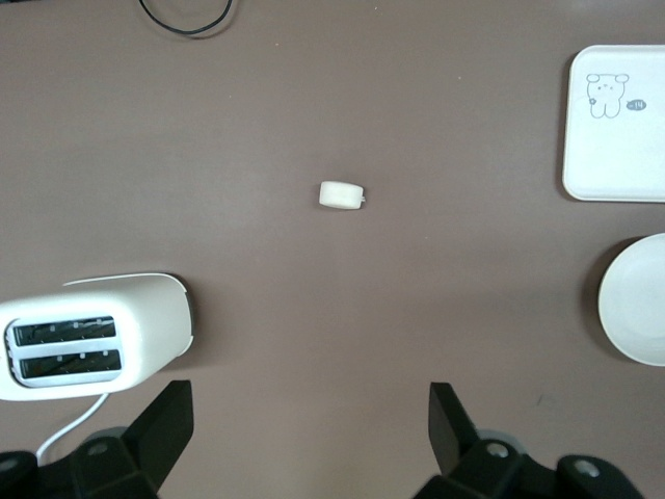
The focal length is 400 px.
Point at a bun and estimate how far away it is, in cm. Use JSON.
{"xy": [342, 193], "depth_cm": 58.6}
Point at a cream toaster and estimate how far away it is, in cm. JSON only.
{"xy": [95, 333], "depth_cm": 51.5}
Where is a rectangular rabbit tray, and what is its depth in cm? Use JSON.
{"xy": [618, 125], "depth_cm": 58.9}
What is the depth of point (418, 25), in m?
0.591
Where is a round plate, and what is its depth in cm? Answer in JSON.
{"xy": [639, 301], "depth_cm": 61.1}
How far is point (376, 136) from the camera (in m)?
0.606
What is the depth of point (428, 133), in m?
0.603
